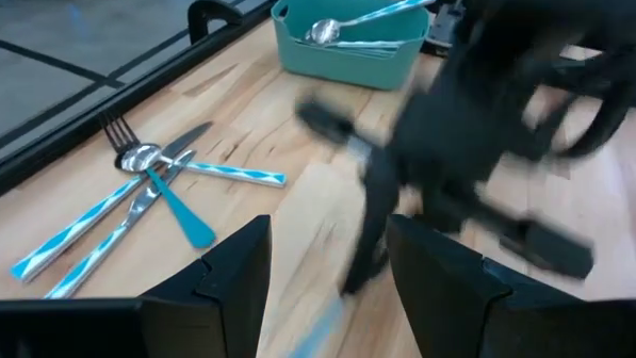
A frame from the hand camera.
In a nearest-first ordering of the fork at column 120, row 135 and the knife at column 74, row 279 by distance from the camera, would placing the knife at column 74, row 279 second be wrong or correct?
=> wrong
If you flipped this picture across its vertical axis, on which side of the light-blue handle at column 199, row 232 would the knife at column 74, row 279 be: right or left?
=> right
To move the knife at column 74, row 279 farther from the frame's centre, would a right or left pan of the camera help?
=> right
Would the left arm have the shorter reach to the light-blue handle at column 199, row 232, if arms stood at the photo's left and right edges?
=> yes
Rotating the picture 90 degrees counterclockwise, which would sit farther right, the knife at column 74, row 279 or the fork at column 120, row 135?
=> the knife
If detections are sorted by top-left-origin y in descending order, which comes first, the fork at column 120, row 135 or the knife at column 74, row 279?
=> the knife
